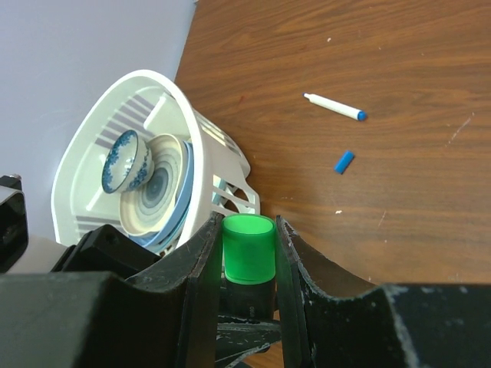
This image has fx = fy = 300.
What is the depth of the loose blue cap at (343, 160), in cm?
38.1
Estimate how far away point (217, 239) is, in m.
0.116
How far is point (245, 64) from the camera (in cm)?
57.3
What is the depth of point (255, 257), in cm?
14.4
